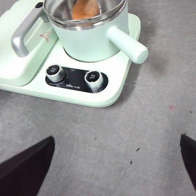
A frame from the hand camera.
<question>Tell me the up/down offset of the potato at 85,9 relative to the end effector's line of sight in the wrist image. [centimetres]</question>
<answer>10.1 cm up</answer>
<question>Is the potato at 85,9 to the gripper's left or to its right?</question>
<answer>Left</answer>
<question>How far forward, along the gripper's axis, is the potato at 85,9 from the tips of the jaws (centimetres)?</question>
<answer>28.5 cm</answer>
